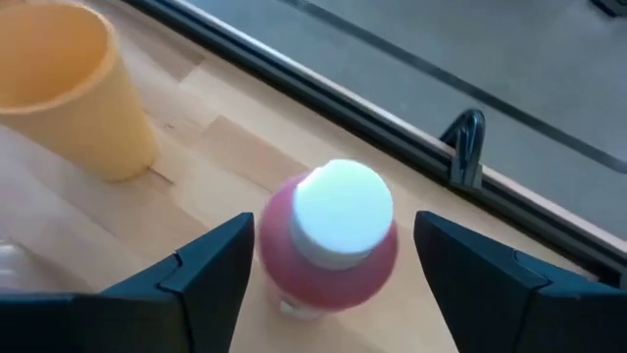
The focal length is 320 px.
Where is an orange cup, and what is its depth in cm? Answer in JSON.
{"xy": [71, 106], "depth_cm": 16.1}
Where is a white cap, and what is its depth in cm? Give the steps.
Location: (343, 211)
Endpoints: (305, 179), (373, 248)
Apparent span = √((373 − 305)² + (248 − 179)²) = 97 px
Real span ≈ 2.6 cm
Depth = focal length × real span / apparent span = 320 × 2.6 / 97 = 8.6 cm
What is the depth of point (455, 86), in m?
1.51
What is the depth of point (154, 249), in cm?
23.0
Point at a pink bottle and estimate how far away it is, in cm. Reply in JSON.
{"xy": [327, 240], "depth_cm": 8.0}
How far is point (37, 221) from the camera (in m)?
0.23
